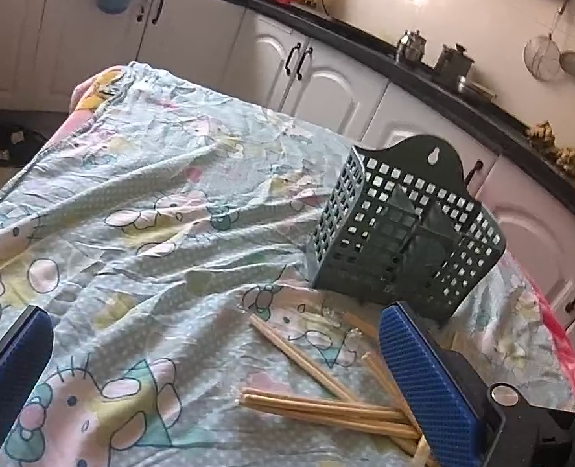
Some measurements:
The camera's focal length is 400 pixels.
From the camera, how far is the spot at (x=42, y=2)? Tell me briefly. From the viewpoint of this photo, the spot at (x=42, y=2) is 102.1 cm away.
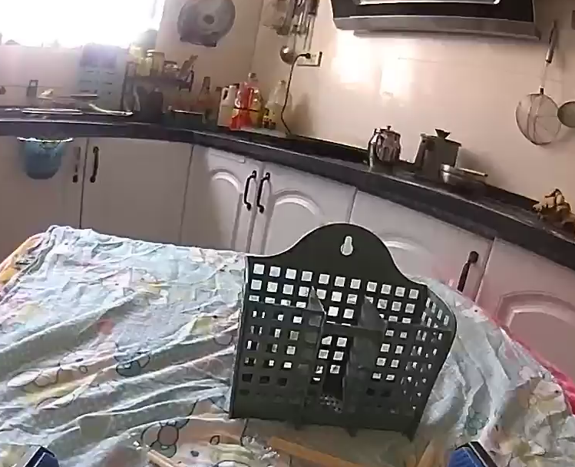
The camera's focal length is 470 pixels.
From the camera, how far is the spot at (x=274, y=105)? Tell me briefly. From the viewpoint of this photo, the spot at (x=274, y=105) is 211.7 cm away.
